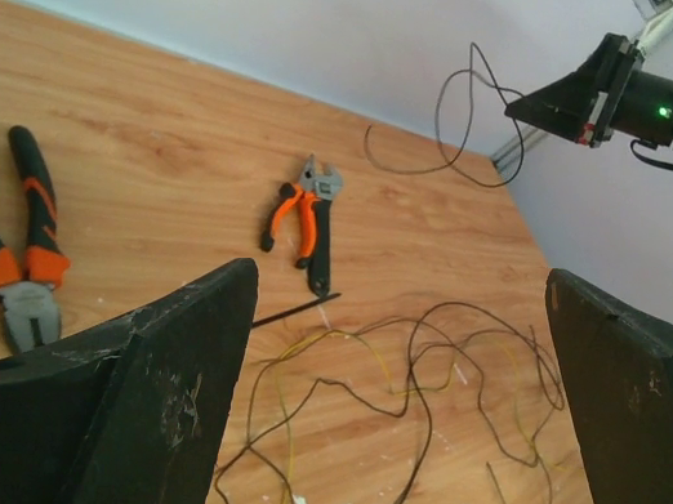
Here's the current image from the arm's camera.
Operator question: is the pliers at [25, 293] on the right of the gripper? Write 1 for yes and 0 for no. 0
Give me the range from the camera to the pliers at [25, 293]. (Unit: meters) 0.314 metres from the camera.
